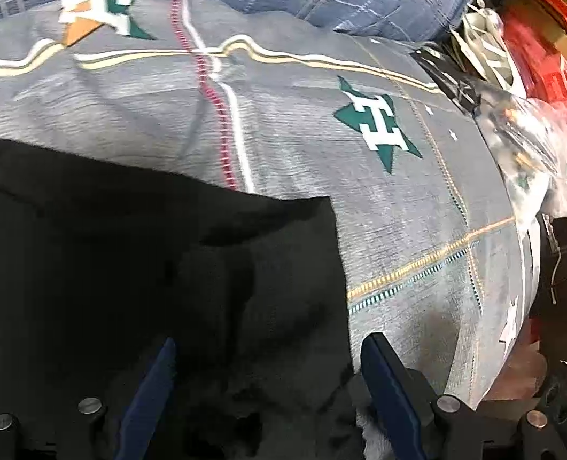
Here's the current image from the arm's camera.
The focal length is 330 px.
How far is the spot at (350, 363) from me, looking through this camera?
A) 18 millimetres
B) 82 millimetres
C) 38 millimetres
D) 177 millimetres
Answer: D)
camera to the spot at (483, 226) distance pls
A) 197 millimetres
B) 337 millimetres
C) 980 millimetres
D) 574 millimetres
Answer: B)
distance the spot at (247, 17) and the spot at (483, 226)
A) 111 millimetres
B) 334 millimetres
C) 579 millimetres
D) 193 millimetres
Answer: B)
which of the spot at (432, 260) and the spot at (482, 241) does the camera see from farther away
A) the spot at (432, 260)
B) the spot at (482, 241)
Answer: B)
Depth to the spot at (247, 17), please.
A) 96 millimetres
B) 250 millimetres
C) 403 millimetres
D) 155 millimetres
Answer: B)
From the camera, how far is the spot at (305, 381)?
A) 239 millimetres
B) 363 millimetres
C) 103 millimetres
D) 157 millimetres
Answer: D)
